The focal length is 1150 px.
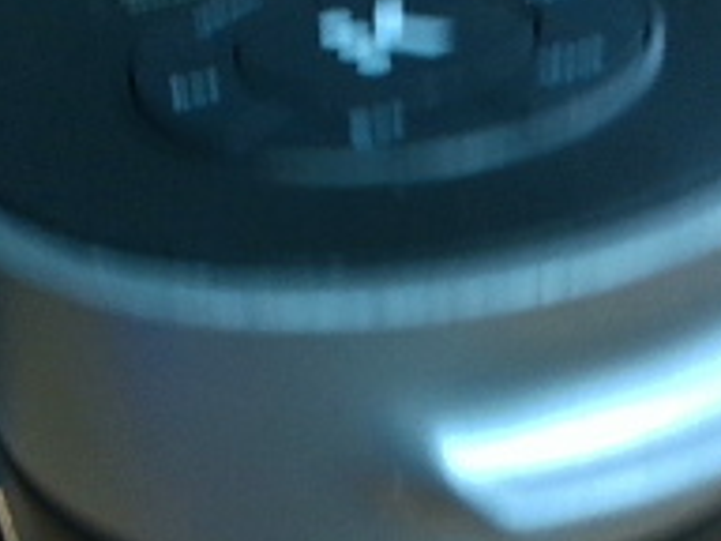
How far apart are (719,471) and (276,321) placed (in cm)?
4.1

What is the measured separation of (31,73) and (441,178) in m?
0.065

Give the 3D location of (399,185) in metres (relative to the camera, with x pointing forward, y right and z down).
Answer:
(0.116, 0.004, -0.009)

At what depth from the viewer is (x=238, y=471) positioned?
11.0 centimetres

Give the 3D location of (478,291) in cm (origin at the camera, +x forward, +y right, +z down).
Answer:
(9.9, 1.0, 0.2)

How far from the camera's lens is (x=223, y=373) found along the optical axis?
0.343 feet

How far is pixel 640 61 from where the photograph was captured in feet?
0.438

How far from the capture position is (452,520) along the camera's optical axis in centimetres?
10.9

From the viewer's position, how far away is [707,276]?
10.3cm

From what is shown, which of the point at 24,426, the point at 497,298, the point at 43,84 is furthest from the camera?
the point at 43,84

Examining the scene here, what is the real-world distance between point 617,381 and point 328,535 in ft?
0.105

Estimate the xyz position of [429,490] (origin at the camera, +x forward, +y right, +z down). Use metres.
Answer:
(0.106, 0.006, 0.020)

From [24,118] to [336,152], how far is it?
4.3 cm

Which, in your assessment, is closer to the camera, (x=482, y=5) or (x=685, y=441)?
(x=685, y=441)

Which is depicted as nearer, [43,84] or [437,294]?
[437,294]

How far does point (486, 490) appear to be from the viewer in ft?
0.330

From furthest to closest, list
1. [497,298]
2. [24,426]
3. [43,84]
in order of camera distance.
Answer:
[43,84], [24,426], [497,298]

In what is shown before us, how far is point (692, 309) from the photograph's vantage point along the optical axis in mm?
103

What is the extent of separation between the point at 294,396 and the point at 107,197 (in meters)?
0.033

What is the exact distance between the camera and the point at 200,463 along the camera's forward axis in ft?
0.367

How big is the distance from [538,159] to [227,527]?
49 millimetres

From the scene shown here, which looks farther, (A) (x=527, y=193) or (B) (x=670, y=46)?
(B) (x=670, y=46)

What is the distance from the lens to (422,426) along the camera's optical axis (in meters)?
0.102
